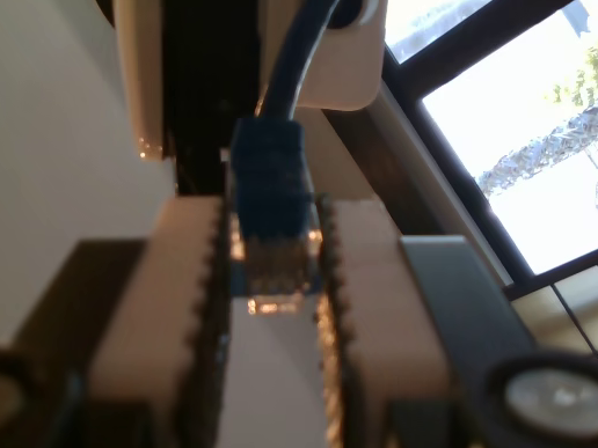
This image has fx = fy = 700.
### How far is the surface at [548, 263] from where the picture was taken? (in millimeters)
2352 millimeters

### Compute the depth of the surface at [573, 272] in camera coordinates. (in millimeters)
2337 millimeters

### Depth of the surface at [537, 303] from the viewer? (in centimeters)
238.9 centimeters

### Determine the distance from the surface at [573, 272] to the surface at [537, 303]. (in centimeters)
15.5 centimeters

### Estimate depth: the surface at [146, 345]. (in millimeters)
81 millimeters

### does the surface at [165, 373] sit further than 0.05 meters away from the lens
yes

